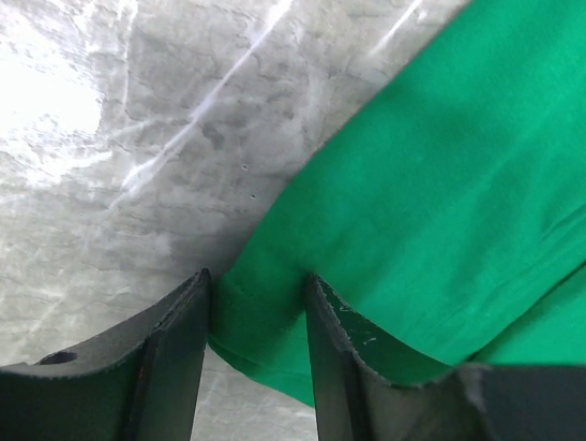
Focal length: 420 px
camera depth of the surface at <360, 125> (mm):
136
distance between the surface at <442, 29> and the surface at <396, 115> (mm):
29
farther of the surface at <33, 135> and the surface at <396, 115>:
surface at <396, 115>
